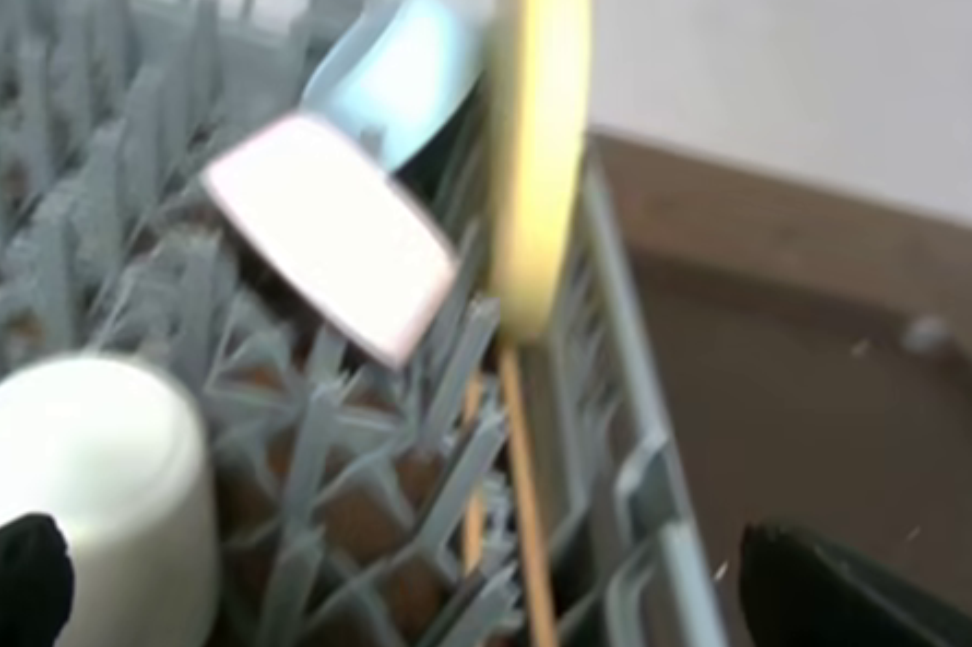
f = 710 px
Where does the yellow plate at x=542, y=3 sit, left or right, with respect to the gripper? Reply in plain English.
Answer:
Relative to the gripper, the yellow plate at x=542, y=3 is on the right.
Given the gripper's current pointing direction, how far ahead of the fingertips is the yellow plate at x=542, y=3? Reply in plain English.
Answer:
The remaining forward travel before the fingers are even with the yellow plate at x=542, y=3 is 20.6 centimetres.
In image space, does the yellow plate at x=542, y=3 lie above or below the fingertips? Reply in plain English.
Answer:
In the photo, the yellow plate at x=542, y=3 is above the fingertips.
